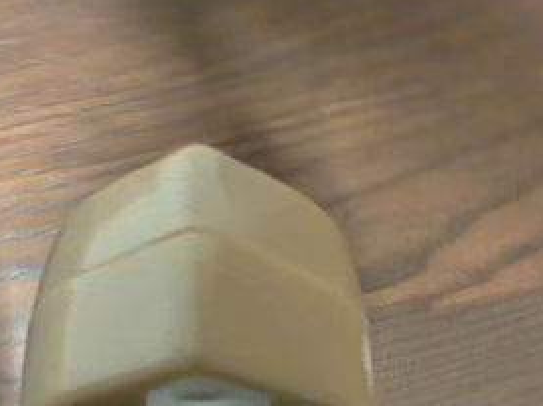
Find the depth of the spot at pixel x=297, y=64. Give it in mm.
255 millimetres
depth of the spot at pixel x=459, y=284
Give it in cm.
26.8 centimetres
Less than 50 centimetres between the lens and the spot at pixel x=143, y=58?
yes
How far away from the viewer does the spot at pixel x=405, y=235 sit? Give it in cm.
26.4 centimetres
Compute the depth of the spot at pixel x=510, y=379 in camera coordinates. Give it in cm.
27.3 centimetres
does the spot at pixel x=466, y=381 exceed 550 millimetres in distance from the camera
no
